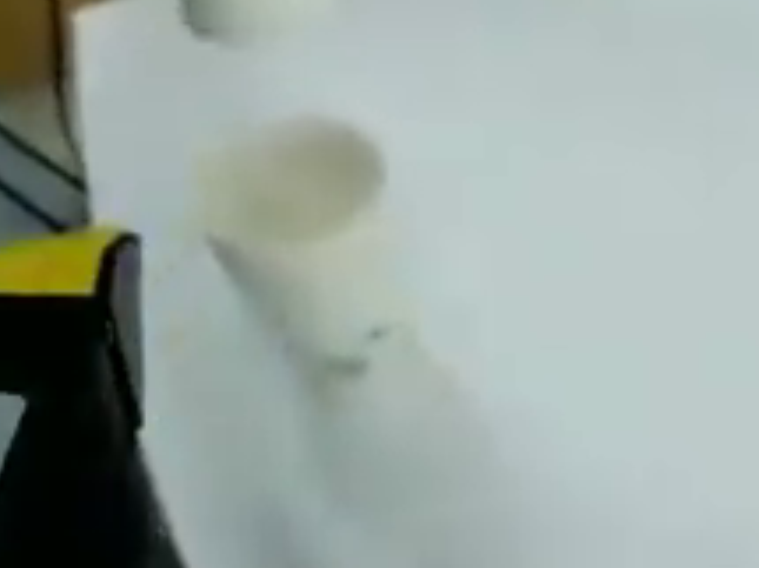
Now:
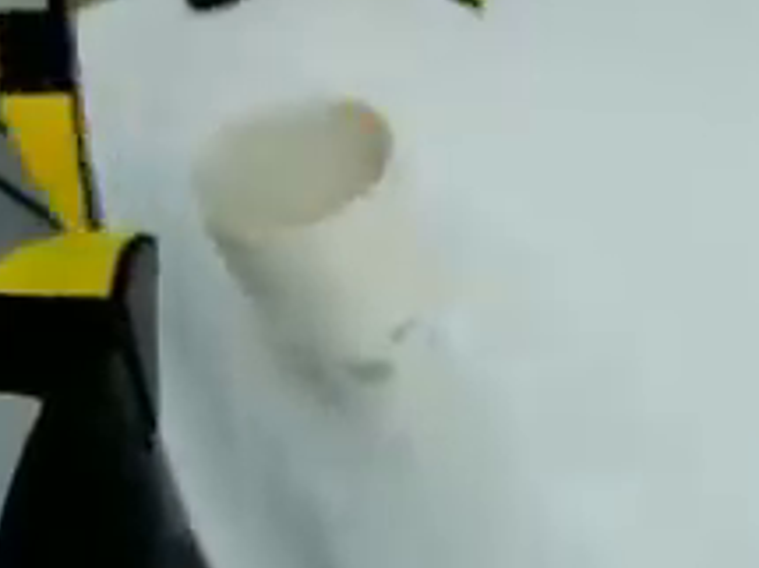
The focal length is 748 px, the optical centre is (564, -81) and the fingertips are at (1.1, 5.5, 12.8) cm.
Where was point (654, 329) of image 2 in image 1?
[638, 353]
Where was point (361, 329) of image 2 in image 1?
[347, 342]
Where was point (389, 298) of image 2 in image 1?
[377, 312]
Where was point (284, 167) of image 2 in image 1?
[272, 183]
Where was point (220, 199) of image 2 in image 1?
[207, 209]
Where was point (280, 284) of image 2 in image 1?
[267, 295]
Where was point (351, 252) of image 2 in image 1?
[338, 267]
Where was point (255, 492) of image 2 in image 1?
[236, 491]
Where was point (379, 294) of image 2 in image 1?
[367, 309]
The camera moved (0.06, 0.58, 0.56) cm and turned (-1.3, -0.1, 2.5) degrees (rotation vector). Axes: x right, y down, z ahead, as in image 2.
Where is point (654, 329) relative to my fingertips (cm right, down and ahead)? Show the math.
Same point in image 1: (638, 353)
Lens distortion: too large to triangulate
Depth ~ 27.3 cm
Right of the camera ~ 3.7 cm
Down from the camera ~ 16.9 cm
From the fingertips = (right, down, depth) - fingertips = (3.7, 16.9, 27.3) - (1.1, 5.5, 12.8) = (2.6, 11.4, 14.5) cm
Between the fingers? no
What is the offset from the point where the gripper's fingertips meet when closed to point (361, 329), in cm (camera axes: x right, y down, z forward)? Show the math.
Same point in image 1: (347, 342)
Lens distortion: too large to triangulate
Depth ~ 23.0 cm
Right of the camera ~ -7.2 cm
Down from the camera ~ 14.6 cm
From the fingertips = (right, down, depth) - fingertips = (-7.2, 14.6, 23.0) - (1.1, 5.5, 12.8) = (-8.3, 9.1, 10.2) cm
Between the fingers? no
